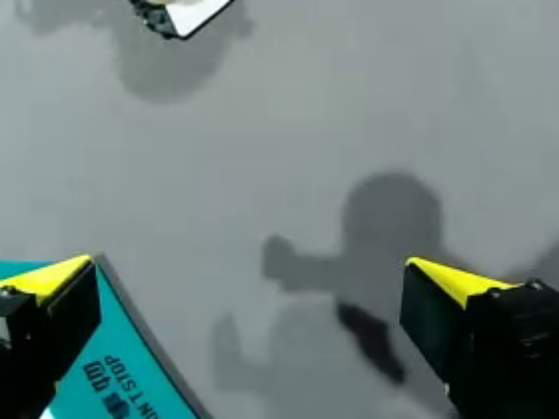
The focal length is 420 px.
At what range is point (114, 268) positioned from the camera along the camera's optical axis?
13.29 inches

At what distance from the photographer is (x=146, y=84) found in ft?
1.138

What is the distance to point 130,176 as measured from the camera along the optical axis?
342 mm

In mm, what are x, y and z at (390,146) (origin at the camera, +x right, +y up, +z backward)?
(84, 46, -310)

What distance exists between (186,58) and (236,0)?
0.069 m

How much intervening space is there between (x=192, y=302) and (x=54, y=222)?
150mm

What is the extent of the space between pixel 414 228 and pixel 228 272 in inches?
5.61

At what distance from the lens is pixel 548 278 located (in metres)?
0.282

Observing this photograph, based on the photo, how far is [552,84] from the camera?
0.289 metres

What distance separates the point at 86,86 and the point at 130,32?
2.63 inches

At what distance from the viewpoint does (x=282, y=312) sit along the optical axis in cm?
31.4

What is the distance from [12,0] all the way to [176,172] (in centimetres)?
32.2

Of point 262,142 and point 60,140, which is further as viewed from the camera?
point 60,140

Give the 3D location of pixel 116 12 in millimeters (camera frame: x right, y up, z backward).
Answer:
(-162, 187, -360)

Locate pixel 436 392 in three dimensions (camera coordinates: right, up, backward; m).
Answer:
(0.118, -0.147, -0.291)

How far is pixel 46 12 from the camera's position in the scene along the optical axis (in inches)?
14.81

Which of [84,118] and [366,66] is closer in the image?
[366,66]

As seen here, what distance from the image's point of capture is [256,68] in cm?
33.2

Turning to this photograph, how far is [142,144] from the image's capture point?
0.343m

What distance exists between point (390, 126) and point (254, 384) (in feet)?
0.737

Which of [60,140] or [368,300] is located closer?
[368,300]
